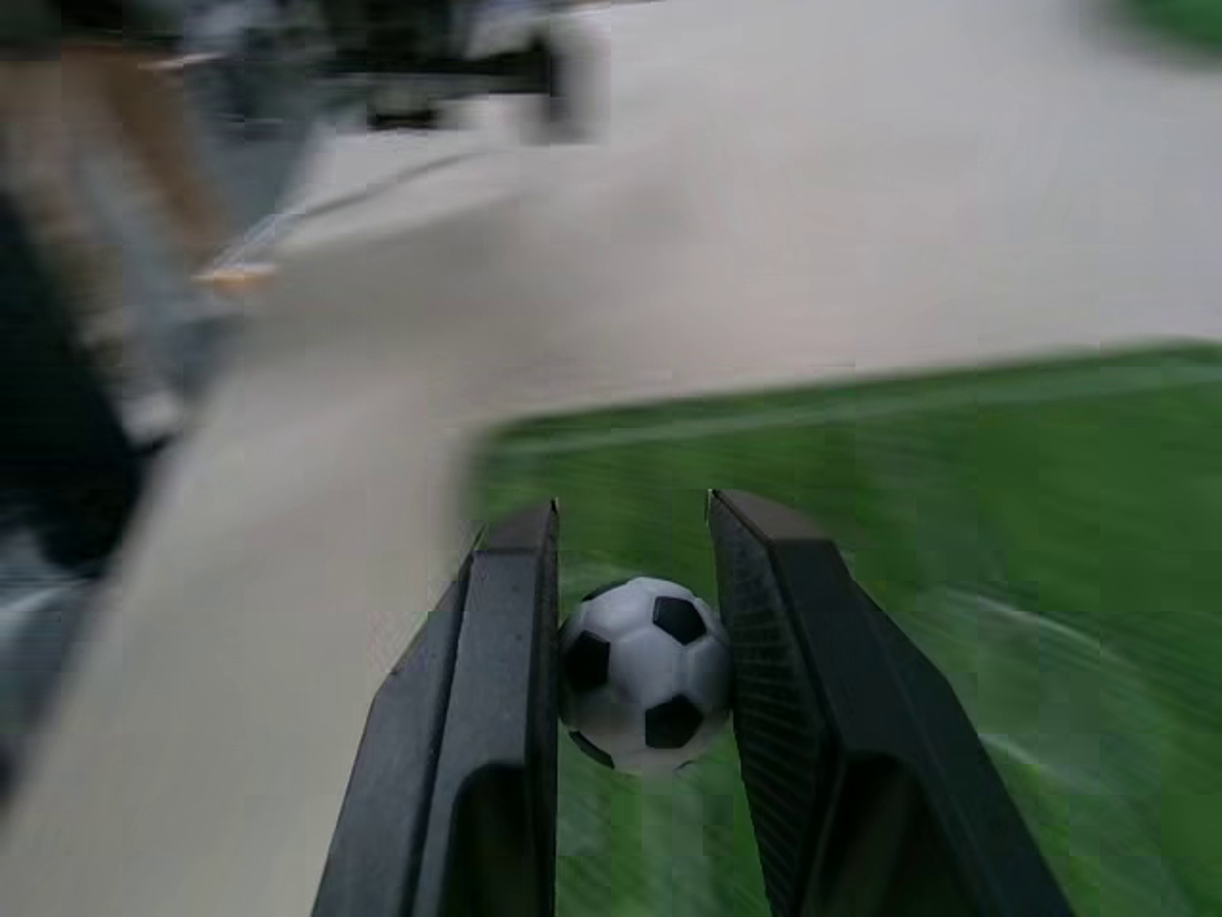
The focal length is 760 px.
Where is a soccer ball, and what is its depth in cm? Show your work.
Pixel: (646, 673)
Opposite edges: (645, 577), (645, 774)
Size in pixels = 774 - 577 = 197 px
Real size ~ 2.2 cm
Distance = focal length * real size / size in pixels = 760 * 2.2 / 197 = 8.5 cm
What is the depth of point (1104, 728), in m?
0.153
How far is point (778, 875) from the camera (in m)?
0.070
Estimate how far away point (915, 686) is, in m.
0.063
